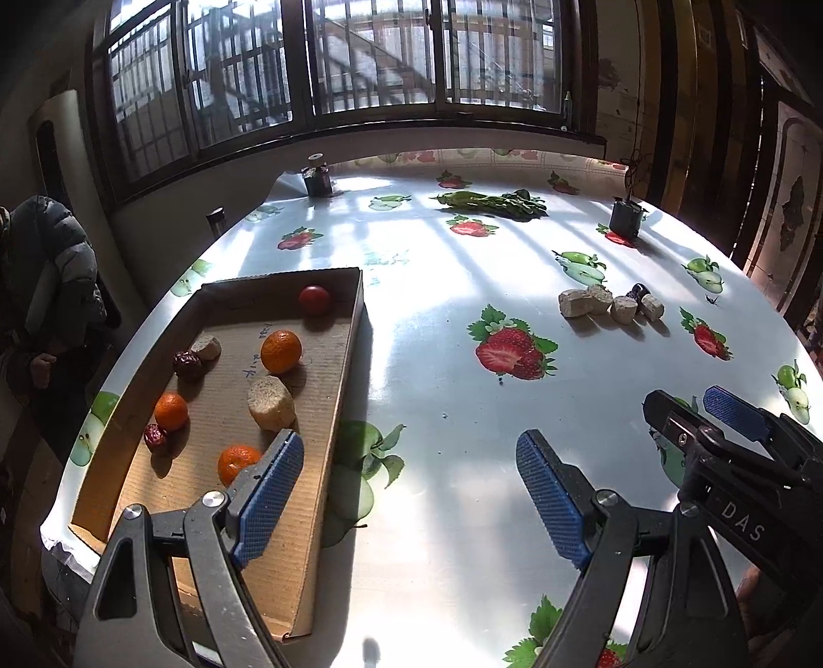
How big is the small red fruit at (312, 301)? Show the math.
Real span ≈ 3.2 cm
Opposite edges: (299, 303), (332, 299)
Apparent span = sqrt((332 - 299)^2 + (303 - 299)^2) = 33 px
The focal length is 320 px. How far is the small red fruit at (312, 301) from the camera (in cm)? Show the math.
Distance from the camera = focal length * real span / apparent span = 320 * 3.2 / 33 = 31.0 cm
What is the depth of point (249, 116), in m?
1.077
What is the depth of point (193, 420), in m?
0.213
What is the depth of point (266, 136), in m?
1.143
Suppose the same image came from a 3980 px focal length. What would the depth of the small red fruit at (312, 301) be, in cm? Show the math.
Distance from the camera = focal length * real span / apparent span = 3980 * 3.2 / 33 = 385.9 cm
